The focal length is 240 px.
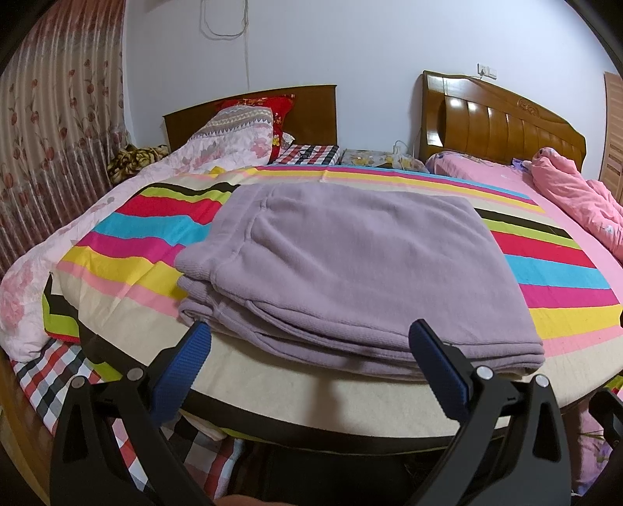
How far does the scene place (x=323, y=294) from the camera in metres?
0.173

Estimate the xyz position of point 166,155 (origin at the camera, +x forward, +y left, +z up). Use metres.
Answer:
(1.689, 1.256, 0.866)

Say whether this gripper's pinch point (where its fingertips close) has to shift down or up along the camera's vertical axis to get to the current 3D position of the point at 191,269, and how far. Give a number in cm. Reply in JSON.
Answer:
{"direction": "up", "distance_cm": 2.3}

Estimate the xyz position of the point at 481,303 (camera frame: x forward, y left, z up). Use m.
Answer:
(0.156, -0.139, -0.039)

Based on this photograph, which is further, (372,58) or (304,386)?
(372,58)

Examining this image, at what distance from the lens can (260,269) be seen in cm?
18.1

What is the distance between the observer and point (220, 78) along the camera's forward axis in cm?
137.4

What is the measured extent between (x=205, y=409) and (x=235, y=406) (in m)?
0.026

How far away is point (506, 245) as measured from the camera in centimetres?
27.8

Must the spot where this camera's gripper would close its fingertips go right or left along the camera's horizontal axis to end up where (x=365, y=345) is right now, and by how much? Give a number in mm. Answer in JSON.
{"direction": "right", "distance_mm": 36}

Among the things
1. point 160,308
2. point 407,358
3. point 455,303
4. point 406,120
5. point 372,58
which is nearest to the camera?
point 407,358

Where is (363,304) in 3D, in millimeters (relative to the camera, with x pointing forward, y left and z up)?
(166, -38, -35)

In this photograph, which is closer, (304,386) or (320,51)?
(304,386)

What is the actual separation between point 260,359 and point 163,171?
1.394m

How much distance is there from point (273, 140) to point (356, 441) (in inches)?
56.70

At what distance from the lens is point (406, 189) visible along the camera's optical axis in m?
0.435

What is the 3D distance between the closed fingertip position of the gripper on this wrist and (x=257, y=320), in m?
0.050

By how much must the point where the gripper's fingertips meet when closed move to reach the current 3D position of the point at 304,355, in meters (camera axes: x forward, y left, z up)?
(0.027, 0.004, -0.035)

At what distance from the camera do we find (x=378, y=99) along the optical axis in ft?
4.417

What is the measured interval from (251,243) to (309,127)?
1596mm

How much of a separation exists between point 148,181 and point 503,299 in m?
1.402

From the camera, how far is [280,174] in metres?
0.520

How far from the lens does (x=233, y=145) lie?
1170 mm

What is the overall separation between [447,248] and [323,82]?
163.1 cm

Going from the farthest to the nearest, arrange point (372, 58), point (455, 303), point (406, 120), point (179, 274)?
point (406, 120)
point (372, 58)
point (179, 274)
point (455, 303)

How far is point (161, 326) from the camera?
195 millimetres

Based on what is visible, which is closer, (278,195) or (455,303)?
(455,303)
